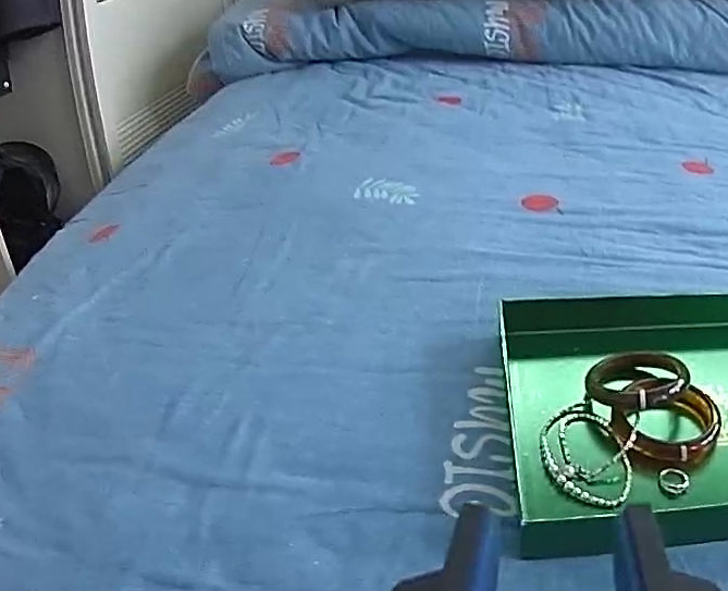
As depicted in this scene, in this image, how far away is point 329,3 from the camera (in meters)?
1.34

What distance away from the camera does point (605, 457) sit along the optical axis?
401mm

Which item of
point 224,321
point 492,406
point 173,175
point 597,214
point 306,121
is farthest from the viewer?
point 306,121

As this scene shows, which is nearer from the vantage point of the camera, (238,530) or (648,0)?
(238,530)

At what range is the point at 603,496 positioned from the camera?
375mm

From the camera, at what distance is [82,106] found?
1410 mm

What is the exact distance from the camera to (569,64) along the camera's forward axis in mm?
1249

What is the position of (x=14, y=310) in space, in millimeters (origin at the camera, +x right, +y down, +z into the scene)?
(-421, 9, 717)

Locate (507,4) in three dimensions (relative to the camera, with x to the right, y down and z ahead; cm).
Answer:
(26.0, -59.5, 125.1)

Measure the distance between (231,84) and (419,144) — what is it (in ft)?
2.10

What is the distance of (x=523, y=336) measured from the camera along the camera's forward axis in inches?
20.47

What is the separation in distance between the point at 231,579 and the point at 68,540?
0.14 m

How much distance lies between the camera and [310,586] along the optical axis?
1.190 ft

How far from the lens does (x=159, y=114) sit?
5.401 feet

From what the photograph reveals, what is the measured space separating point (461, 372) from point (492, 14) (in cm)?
99.9

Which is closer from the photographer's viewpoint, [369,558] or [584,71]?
[369,558]

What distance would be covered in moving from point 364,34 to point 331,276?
2.869 feet

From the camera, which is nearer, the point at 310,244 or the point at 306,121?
the point at 310,244

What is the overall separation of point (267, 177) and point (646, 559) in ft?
2.72

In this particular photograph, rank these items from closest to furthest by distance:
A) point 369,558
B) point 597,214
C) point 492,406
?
1. point 369,558
2. point 492,406
3. point 597,214

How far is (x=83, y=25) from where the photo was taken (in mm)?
1313

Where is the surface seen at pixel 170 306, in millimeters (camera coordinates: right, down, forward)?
(-194, 8, 645)

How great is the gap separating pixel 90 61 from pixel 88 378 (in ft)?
3.45
